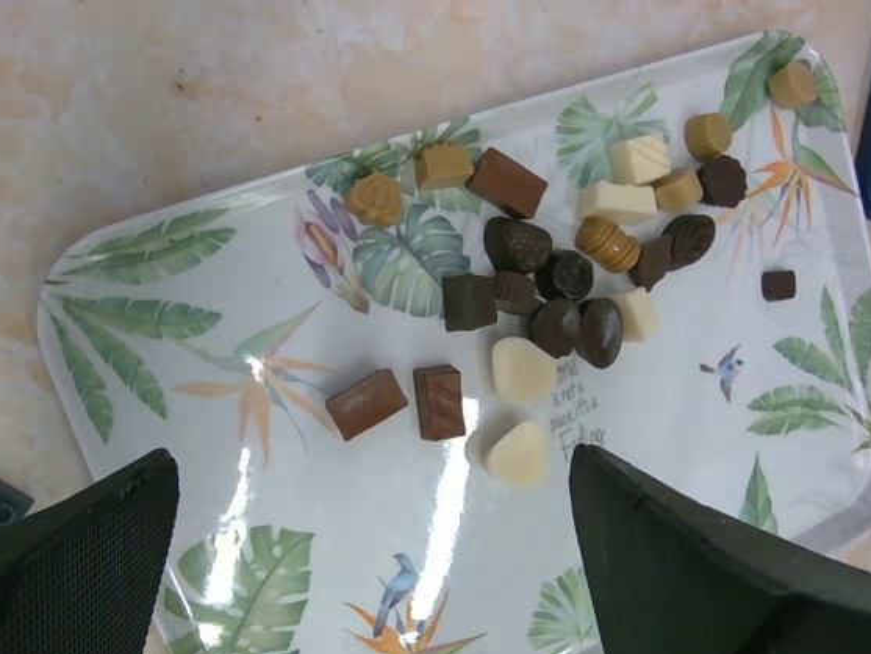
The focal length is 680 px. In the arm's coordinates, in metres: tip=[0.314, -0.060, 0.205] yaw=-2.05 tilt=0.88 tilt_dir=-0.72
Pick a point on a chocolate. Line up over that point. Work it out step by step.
Chocolate: pixel (360, 407)
Spot straight below the gripper: (267, 408)
Offset right in the picture ~ 0.040 m
Offset up in the picture ~ 0.001 m
Picture right, in the arm's axes = (cos(yaw), sin(yaw)) = (cos(-2.05), sin(-2.05)) = (-0.461, -0.887)
Picture up, in the arm's axes = (-sin(yaw), cos(yaw)) = (0.887, -0.461)
Move = offset right * picture right + offset up * picture up = 0.040 * (-0.461, -0.887) + 0.001 * (0.887, -0.461) = (-0.018, -0.036) m
Goal = tip + move = (0.314, -0.060) + (-0.018, -0.036) = (0.296, -0.096) m
Length of the move = sqrt((-0.018)**2 + (-0.036)**2) = 0.040 m
Lined up before the move (within 0.02 m)? 0.040 >= 0.02, so no
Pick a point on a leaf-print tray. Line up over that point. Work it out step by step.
Leaf-print tray: pixel (232, 304)
Spot straight below the gripper: (267, 408)
Offset right in the picture ~ -0.016 m
Offset up in the picture ~ 0.049 m
Picture right, in the arm's axes = (cos(yaw), sin(yaw)) = (cos(-2.05), sin(-2.05)) = (-0.461, -0.887)
Picture up, in the arm's axes = (-sin(yaw), cos(yaw)) = (0.887, -0.461)
Move = offset right * picture right + offset up * picture up = -0.016 * (-0.461, -0.887) + 0.049 * (0.887, -0.461) = (0.051, -0.008) m
Goal = tip + move = (0.314, -0.060) + (0.051, -0.008) = (0.365, -0.068) m
Length of the move = sqrt(0.051**2 + (-0.008)**2) = 0.052 m
Lined up before the move (within 0.02 m)? 0.052 >= 0.02, so no
